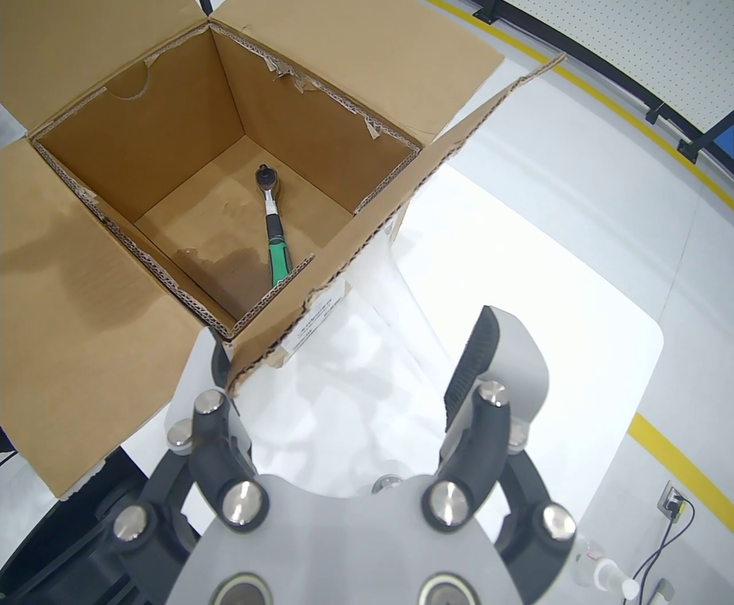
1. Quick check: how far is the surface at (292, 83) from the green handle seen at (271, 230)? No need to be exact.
Approximately 7 inches
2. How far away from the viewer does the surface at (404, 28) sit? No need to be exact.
Approximately 10 inches
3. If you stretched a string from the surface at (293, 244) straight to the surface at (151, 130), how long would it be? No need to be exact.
Approximately 9 inches
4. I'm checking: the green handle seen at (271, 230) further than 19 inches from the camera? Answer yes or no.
No
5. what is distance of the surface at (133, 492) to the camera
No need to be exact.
Approximately 25 inches
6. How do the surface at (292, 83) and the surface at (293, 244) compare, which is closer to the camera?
The surface at (292, 83)
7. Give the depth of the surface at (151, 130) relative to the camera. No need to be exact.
Approximately 12 inches
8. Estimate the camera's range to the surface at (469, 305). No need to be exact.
Approximately 15 inches
